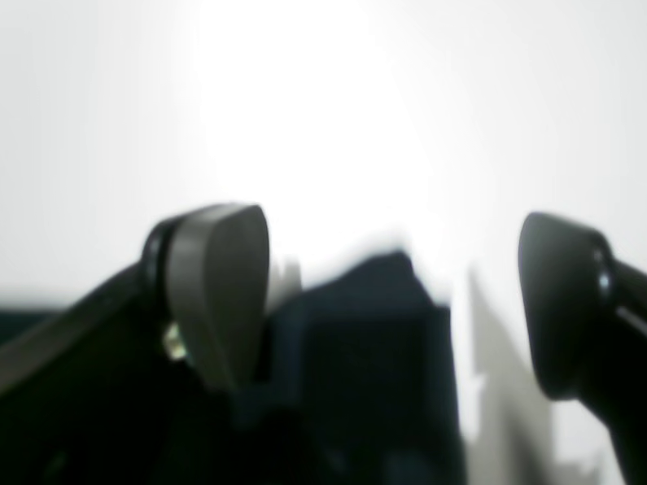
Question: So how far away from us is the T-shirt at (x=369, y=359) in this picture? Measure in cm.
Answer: 15.7 cm

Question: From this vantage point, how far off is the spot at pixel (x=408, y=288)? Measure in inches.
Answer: 6.3 in

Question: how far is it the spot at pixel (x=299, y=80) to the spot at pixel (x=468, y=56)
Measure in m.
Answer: 0.067 m

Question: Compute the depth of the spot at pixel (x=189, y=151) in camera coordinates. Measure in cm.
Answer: 17.5 cm

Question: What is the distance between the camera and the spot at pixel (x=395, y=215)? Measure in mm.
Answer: 165 mm

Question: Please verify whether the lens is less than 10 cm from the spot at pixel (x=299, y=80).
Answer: no

